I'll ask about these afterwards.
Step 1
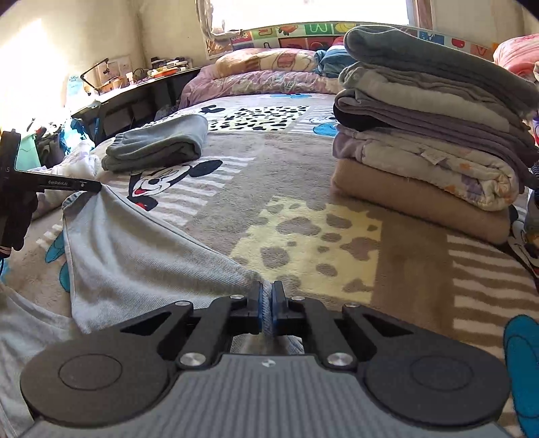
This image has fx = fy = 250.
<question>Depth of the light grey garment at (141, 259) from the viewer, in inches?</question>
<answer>7.9</answer>
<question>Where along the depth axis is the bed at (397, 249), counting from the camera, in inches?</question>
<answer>8.9</answer>
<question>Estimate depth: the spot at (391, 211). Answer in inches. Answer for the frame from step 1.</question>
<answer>10.8</answer>
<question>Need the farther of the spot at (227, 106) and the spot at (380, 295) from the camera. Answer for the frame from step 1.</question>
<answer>spot at (227, 106)</answer>
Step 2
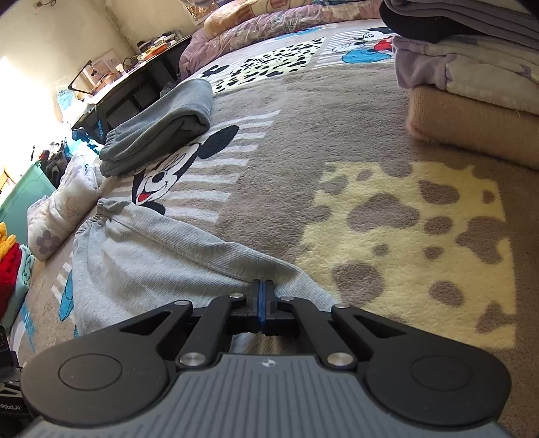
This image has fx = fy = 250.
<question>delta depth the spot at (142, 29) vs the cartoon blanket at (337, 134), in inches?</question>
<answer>44.6</answer>
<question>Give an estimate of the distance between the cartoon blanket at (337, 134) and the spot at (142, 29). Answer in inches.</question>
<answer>85.3</answer>
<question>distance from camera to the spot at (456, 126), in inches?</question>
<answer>5.4</answer>
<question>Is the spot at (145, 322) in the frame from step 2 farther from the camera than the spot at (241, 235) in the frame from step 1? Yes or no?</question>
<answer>No.</answer>
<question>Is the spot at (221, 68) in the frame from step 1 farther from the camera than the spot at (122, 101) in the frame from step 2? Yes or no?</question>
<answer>No.</answer>
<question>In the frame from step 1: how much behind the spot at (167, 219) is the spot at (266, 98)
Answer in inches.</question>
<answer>25.6</answer>
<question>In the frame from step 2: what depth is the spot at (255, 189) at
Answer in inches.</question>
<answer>8.4</answer>
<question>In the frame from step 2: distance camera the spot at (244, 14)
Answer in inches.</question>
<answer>33.0</answer>
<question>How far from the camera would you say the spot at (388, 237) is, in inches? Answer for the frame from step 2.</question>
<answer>5.5</answer>
